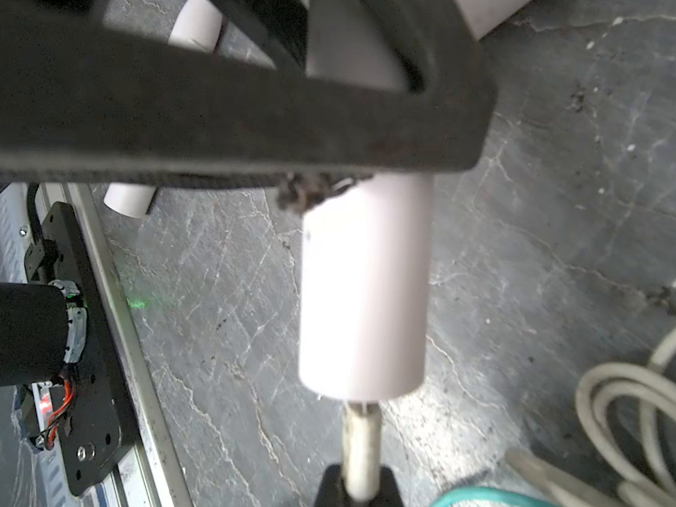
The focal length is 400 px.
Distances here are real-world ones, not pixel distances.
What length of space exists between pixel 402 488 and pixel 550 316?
0.267ft

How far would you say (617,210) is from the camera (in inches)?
4.79

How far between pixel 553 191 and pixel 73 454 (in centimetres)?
31.5

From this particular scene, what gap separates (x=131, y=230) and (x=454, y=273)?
23.0 cm

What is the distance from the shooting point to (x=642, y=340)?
114 millimetres

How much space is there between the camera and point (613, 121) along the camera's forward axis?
0.125m

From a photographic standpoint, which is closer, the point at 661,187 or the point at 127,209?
the point at 661,187

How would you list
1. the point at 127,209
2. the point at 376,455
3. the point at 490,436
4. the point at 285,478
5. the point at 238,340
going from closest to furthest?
1. the point at 376,455
2. the point at 490,436
3. the point at 285,478
4. the point at 238,340
5. the point at 127,209

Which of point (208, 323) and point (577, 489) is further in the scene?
point (208, 323)

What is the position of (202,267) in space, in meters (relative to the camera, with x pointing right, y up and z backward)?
(-0.077, -0.007, -0.236)

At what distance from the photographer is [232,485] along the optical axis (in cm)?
20.2

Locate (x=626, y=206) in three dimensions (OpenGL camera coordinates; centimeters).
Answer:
(9.0, 1.4, -12.0)

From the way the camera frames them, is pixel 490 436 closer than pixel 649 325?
No

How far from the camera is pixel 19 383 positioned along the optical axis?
0.269 meters

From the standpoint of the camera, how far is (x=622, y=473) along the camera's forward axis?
11.3 centimetres

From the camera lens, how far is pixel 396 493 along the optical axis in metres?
0.082

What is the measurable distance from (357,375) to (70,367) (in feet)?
0.938

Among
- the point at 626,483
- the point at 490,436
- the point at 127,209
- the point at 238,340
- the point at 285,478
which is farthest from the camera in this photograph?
the point at 127,209

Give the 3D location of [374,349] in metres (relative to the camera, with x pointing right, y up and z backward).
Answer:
(0.006, -0.015, -0.067)

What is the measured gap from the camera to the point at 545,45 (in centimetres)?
14.0

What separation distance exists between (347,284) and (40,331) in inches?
10.87

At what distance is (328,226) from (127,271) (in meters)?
0.258

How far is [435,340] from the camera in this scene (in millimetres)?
151
